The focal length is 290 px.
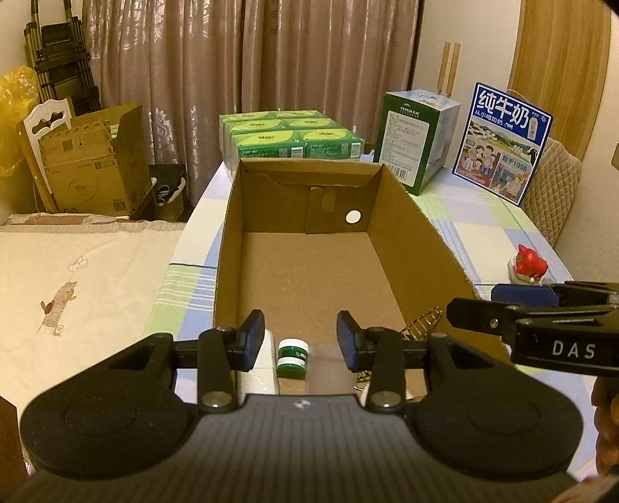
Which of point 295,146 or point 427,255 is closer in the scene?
point 427,255

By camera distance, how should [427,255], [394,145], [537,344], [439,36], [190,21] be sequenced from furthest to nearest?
[190,21] > [439,36] > [394,145] > [427,255] > [537,344]

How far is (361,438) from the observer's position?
0.158 feet

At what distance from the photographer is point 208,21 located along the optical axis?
107.6cm

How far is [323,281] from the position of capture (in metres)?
0.390

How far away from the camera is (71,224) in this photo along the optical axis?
855 millimetres

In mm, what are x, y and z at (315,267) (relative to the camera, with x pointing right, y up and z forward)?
(19, -31, 410)

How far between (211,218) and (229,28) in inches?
48.43

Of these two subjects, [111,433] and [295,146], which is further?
[295,146]

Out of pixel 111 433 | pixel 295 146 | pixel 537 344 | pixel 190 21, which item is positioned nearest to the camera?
pixel 111 433

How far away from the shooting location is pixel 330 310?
0.354 metres

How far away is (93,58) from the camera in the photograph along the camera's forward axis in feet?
3.641

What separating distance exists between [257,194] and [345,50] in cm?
124.0

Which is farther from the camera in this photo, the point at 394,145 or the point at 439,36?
the point at 439,36

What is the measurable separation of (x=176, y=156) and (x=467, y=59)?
161.3 centimetres

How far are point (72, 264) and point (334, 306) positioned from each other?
2.811 ft

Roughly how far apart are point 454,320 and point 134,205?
117.8 cm

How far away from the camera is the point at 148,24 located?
3.387 ft

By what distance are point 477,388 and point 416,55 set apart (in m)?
1.604

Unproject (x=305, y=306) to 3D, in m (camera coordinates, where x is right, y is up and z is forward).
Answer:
(0.004, -0.076, 0.357)

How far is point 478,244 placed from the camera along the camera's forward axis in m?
0.490

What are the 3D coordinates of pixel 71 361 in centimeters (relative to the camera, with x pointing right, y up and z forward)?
(-54.8, -27.3, 48.0)

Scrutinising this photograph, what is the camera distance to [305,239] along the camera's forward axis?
1.494 feet
